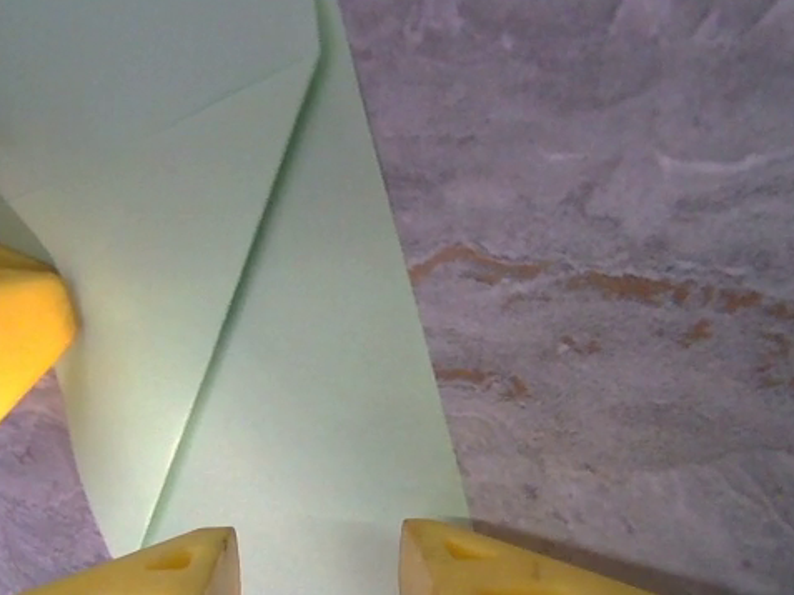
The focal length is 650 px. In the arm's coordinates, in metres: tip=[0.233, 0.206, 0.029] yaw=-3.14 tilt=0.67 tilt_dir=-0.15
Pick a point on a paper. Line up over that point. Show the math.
Paper: at (280, 360)
Going straight down, the gripper lands at: (379, 501)
Error right in the picture ≈ -0.019 m
Error up in the picture ≈ 0.020 m
Picture right, in the arm's axes = (cos(yaw), sin(yaw)) = (cos(-3.14), sin(-3.14)) = (-1.000, -0.002)
Picture up, in the arm's axes = (-sin(yaw), cos(yaw)) = (0.002, -1.000)
Move = error right · picture right + error up · picture up = -0.019 · (-1.000, -0.002) + 0.020 · (0.002, -1.000) = (0.019, -0.020) m
Goal = tip + move = (0.233, 0.206) + (0.019, -0.020) = (0.252, 0.186) m
Distance to move = √(0.019² + (-0.020)²) = 0.028 m
Lined up before the move (within 0.02 m)? 0.028 ≥ 0.02, so no
